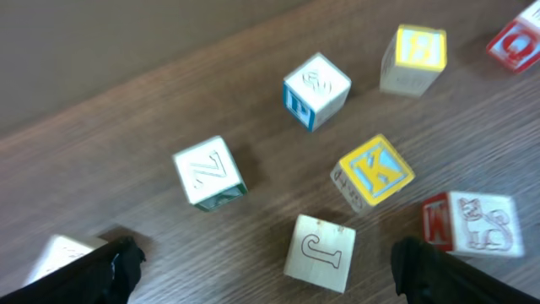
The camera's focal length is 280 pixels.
**Would swinging the camera right bring the red-edged cube at (515, 46) closer to the middle of the image?**
yes

**Which side of the red-edged cube at (515, 46), left or right in the image, would need padding to protect it from a sideways knock against the white cube at (317, 84)?**
left

**If this photo were flipped vertically, would the yellow cube at (372, 173) appear on the left or right side of the gripper?**
right

**To drag the yellow cube at (372, 173) away from the centre of the photo, which way should it be pulled, right or left?**
right

